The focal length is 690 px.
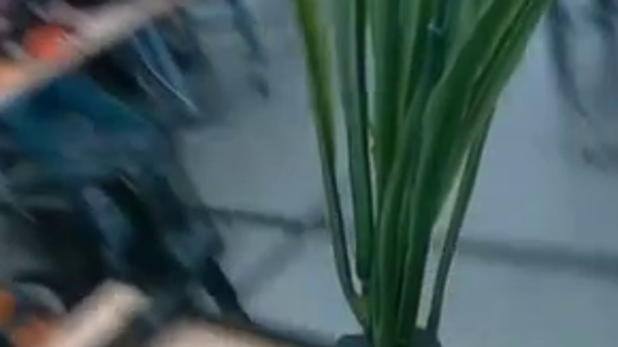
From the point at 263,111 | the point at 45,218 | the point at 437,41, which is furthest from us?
the point at 263,111

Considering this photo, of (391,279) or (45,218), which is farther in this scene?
(45,218)

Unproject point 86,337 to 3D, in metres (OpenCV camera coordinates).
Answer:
(-0.294, 0.217, 0.900)

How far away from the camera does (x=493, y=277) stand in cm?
204.2

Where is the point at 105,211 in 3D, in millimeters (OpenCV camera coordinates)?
(-693, 134, 2364)

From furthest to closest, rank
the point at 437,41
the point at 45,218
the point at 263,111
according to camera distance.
the point at 263,111 > the point at 45,218 > the point at 437,41

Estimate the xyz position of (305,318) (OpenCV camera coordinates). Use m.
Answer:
(-0.009, 0.456, 2.131)

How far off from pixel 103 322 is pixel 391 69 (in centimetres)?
89.5

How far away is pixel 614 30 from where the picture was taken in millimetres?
2939

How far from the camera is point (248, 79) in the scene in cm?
429.0

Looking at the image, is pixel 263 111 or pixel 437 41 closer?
pixel 437 41

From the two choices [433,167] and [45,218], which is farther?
[45,218]

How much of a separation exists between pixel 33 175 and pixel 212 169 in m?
0.966

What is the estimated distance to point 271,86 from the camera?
4.109m

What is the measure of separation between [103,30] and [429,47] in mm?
3507

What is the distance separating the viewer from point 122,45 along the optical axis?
12.714 feet

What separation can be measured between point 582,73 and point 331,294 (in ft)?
5.079

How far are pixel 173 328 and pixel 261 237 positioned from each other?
179.3cm

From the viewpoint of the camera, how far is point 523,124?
2748 millimetres

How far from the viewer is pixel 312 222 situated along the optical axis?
2616 millimetres

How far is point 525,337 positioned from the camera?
5.890ft

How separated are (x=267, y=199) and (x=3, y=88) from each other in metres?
1.229

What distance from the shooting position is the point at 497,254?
2133mm
